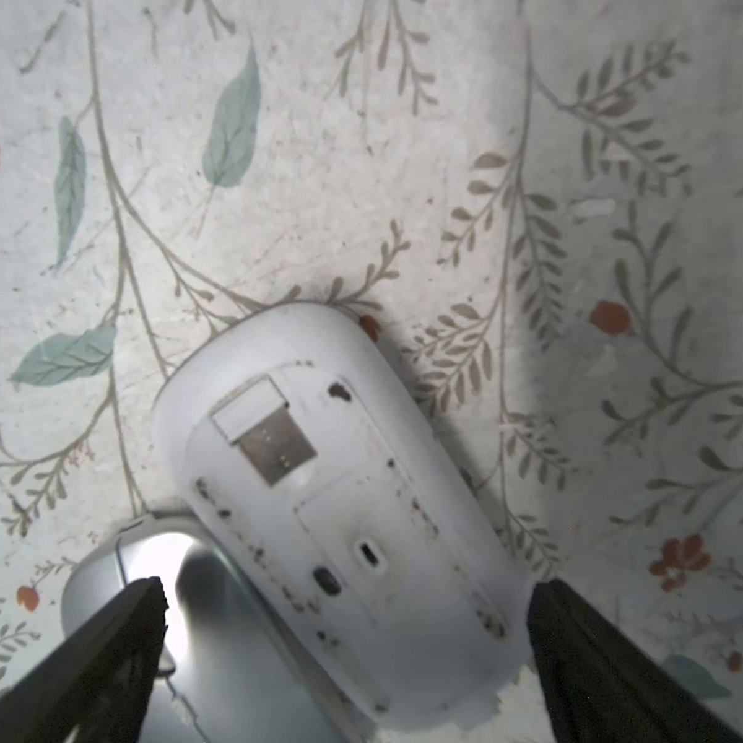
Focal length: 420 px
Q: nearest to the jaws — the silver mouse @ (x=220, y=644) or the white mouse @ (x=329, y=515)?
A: the white mouse
